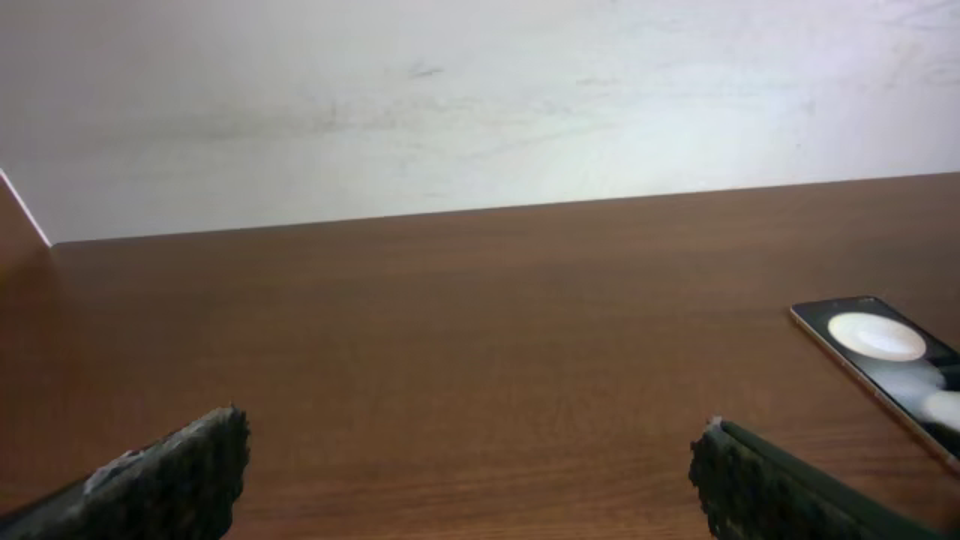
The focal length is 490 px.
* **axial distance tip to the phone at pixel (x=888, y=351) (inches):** 8
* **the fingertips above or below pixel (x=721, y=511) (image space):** above
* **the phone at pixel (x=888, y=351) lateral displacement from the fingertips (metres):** right: 0.28
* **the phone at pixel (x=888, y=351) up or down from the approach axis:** down
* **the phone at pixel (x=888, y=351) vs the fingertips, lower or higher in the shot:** higher
